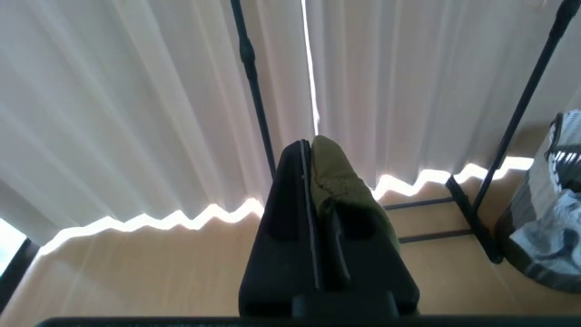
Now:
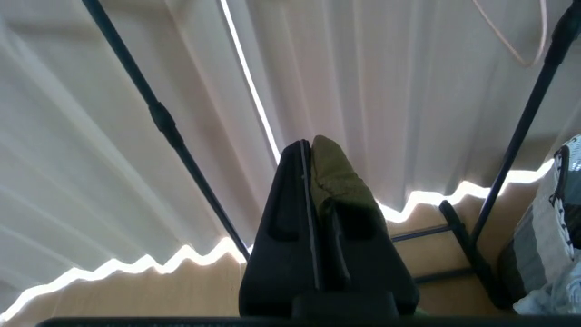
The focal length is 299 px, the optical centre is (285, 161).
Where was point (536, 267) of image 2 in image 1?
[531, 216]
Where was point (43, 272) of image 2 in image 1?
[81, 215]
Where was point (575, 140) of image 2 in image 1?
[568, 114]
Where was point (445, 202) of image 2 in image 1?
[451, 178]
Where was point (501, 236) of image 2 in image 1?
[499, 209]
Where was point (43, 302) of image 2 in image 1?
[77, 245]
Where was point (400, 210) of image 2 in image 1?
[412, 184]
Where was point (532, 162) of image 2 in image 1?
[529, 149]
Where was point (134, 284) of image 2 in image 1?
[162, 239]
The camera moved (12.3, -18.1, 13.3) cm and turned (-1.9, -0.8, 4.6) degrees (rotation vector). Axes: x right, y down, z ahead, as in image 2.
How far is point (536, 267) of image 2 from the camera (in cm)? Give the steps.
In image 1: (531, 216)
Lens distortion: small
Corrected for the turn = (531, 216) rotated by (1.9, 0.8, -4.6) degrees = (540, 186)
Parallax in y = 186 - 267 = -81 px
Pixels from centre = 186 - 161 = 25 px
Depth = (focal length * move down - pixels from centre * move ahead) / parallax = (299 * (-18.1) - 25 * 13.3) / (-81) = (-5411.9 - 332.5) / (-81) = -5744.4 / (-81) = 70.9 cm
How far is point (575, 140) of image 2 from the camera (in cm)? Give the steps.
In image 1: (568, 114)
Lens distortion: small
Corrected for the turn = (568, 114) rotated by (1.9, 0.8, -4.6) degrees = (573, 80)
Parallax in y = 80 - 140 = -60 px
Pixels from centre = 80 - 161 = -81 px
Depth = (focal length * move down - pixels from centre * move ahead) / parallax = (299 * (-18.1) - (-81) * 13.3) / (-60) = (-5411.9 - (-1077.3)) / (-60) = -4334.6 / (-60) = 72.2 cm
